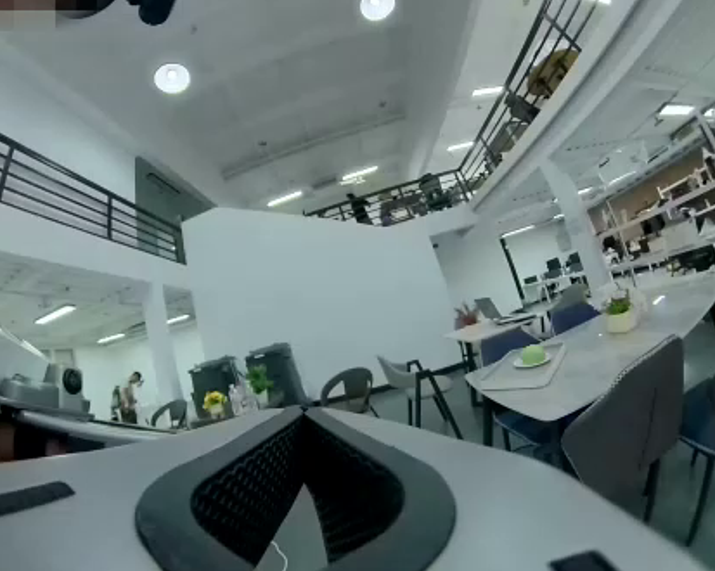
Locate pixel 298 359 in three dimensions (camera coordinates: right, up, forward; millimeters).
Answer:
(-837, -1084, 3685)

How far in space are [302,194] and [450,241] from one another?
15.340ft

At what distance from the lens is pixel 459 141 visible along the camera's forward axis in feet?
23.915

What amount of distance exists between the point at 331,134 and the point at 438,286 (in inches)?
201.40

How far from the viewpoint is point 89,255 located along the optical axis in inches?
88.72

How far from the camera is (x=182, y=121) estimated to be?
422.2 centimetres

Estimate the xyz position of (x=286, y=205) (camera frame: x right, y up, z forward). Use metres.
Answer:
(-2.231, 2.621, 8.032)

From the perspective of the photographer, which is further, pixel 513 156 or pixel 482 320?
pixel 513 156

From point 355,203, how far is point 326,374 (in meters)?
4.079

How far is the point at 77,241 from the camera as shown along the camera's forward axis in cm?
209.2

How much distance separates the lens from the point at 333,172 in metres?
7.966

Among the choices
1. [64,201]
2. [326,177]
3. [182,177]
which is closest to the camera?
[64,201]

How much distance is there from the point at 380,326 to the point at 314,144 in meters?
5.299

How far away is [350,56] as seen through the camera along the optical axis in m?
4.414

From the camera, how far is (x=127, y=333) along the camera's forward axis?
477.0 cm

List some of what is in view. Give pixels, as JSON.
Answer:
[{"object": "small potted plant", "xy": [620, 314]}, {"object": "white table", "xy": [601, 359]}]

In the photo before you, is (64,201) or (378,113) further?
(378,113)

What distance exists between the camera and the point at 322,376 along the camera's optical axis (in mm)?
3670
